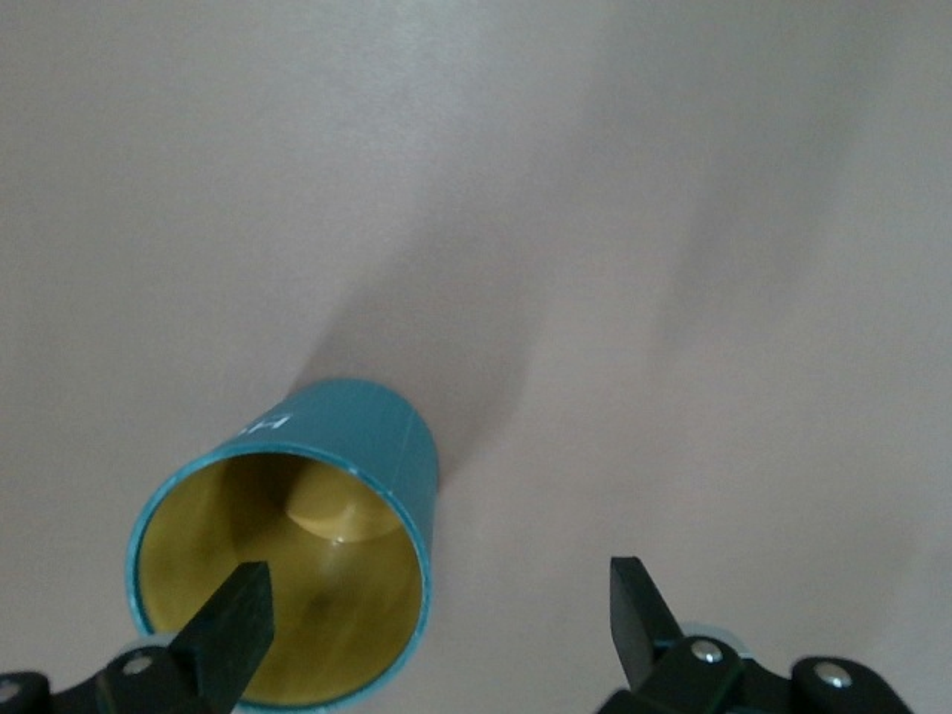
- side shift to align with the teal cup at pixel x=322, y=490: Left: 55mm
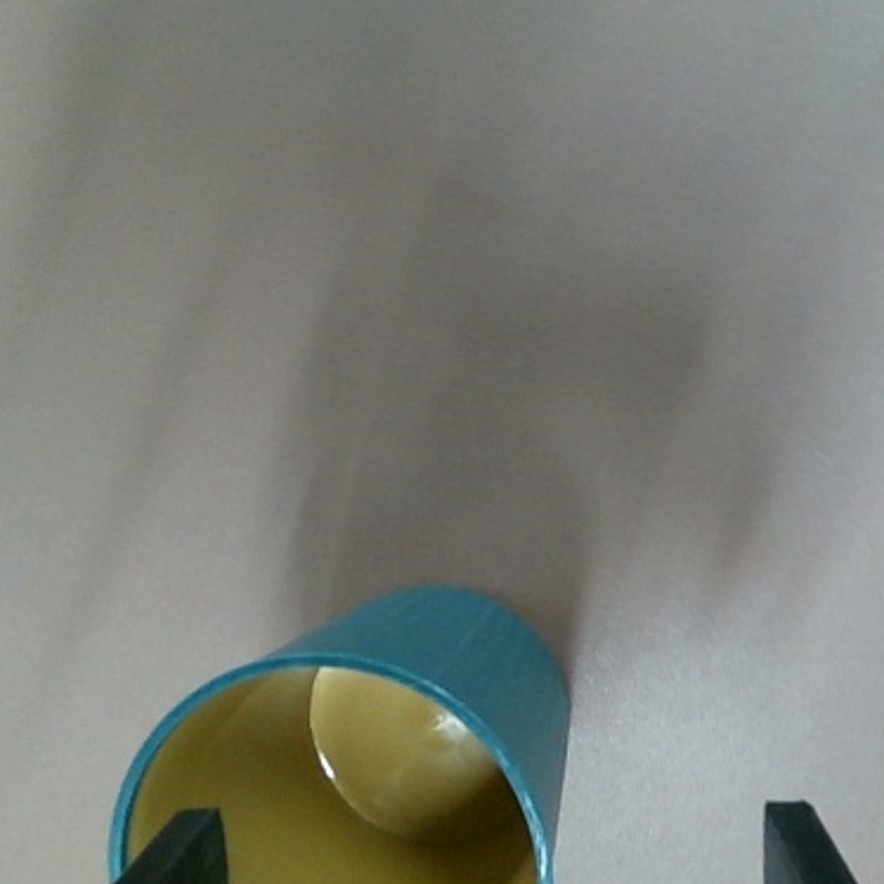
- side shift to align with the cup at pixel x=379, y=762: Left: 36mm
